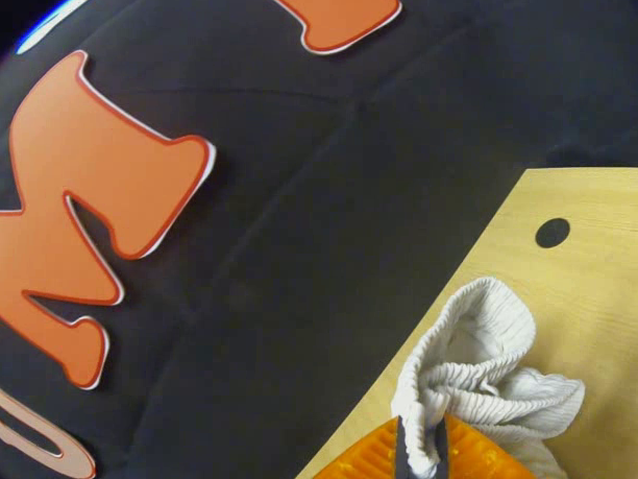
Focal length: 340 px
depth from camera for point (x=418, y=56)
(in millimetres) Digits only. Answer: 462
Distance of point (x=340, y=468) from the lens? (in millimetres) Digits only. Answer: 82
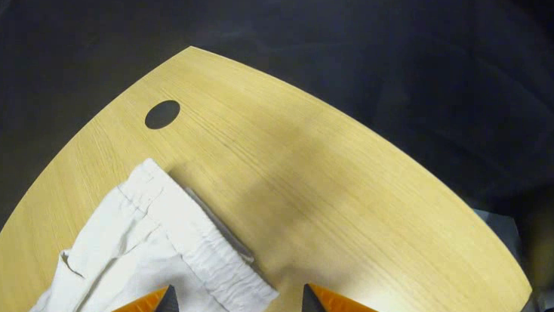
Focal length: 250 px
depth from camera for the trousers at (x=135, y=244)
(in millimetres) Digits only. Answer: 160
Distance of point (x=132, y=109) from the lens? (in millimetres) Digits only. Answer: 308
